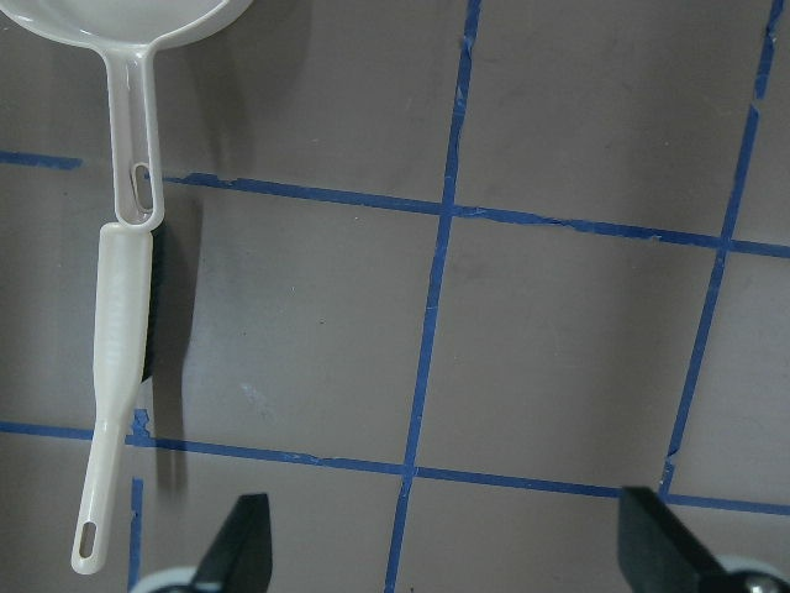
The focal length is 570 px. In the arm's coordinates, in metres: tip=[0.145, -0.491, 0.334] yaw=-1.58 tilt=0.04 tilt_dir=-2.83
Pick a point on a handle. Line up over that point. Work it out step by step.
Handle: at (130, 68)
Where the gripper would land: (409, 311)
Error right in the picture ≈ -0.184 m
Error up in the picture ≈ 0.183 m
Picture right, in the arm's axes = (cos(yaw), sin(yaw)) = (cos(-1.58), sin(-1.58)) = (-0.009, -1.000)
Picture up, in the arm's axes = (-sin(yaw), cos(yaw)) = (1.000, -0.009)
Move = error right × picture right + error up × picture up = -0.184 × (-0.009, -1.000) + 0.183 × (1.000, -0.009) = (0.185, 0.182) m
Target = tip + move = (0.145, -0.491) + (0.185, 0.182) = (0.330, -0.309) m
Length of the move = √(0.185² + 0.182²) = 0.260 m
Lined up to begin with (within 0.02 m)? 0.260 ≥ 0.02, so no
